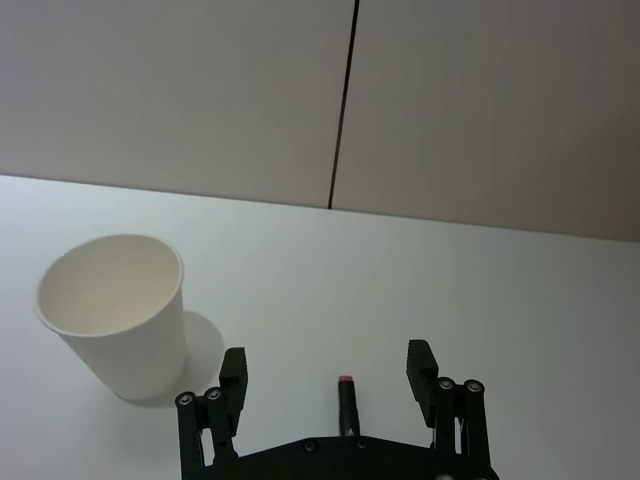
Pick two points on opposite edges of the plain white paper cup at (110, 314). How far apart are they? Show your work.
Actual size ~ 11.7 cm
Edge pixels: (107, 237), (113, 391)
Size in pixels = sqrt((113 - 107)**2 + (391 - 237)**2) = 154 px
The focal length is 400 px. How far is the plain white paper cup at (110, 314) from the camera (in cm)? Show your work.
Depth = focal length * actual size / size in pixels = 400 * 11.7 / 154 = 30.4 cm
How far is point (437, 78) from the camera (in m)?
0.390
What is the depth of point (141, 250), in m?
0.291
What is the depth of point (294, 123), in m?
0.432
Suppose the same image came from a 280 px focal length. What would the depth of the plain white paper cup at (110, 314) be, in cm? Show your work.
Depth = focal length * actual size / size in pixels = 280 * 11.7 / 154 = 21.3 cm
